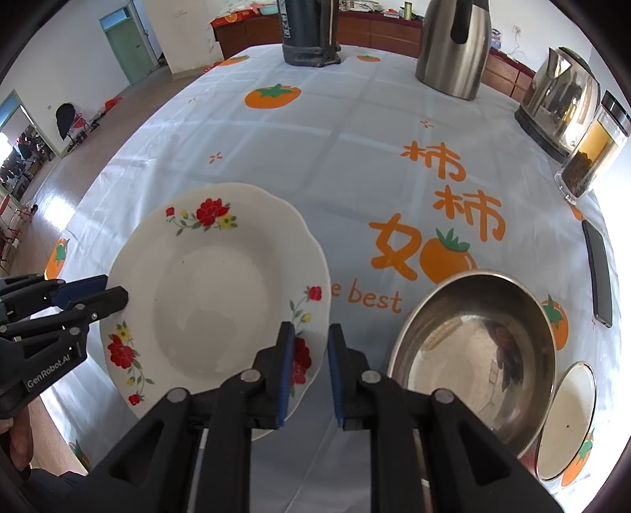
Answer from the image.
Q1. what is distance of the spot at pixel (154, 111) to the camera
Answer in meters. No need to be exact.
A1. 2.08

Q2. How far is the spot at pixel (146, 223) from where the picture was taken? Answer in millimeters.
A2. 160

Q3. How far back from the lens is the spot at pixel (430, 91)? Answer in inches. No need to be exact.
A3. 12

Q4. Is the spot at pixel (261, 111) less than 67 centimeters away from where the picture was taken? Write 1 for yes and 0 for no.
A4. 1

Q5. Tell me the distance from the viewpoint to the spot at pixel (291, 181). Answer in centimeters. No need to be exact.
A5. 22

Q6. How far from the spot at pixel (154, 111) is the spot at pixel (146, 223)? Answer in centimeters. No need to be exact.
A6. 327

